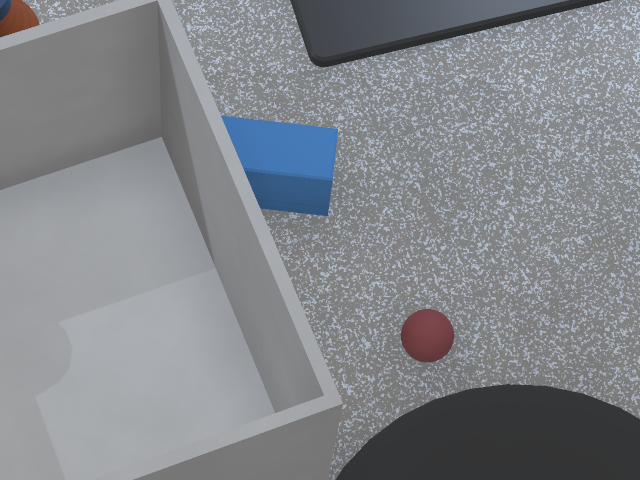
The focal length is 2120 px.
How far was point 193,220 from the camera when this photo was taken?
1.291 metres

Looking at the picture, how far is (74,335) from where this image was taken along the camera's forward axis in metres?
1.257

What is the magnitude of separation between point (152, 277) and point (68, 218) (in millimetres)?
64

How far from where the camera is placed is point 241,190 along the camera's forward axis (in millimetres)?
1117

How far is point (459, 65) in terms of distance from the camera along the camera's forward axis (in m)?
1.349

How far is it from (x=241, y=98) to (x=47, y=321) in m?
0.191

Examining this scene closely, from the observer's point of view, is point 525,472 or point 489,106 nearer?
point 525,472

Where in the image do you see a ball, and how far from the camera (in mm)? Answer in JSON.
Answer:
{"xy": [427, 335], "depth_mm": 1240}

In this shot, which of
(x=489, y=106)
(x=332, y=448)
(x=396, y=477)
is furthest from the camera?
(x=489, y=106)

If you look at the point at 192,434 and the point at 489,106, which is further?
the point at 489,106

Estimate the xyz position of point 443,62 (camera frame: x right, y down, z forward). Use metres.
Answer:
(0.079, -0.113, 1.349)

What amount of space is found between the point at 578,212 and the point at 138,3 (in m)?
0.321

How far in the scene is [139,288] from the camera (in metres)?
1.271

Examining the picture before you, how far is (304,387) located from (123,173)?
0.801 ft

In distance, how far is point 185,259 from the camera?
1281mm

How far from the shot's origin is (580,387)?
1.264 metres

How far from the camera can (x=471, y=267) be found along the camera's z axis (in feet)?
4.240

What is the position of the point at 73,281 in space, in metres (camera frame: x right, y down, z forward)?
(-0.148, 0.025, 1.271)
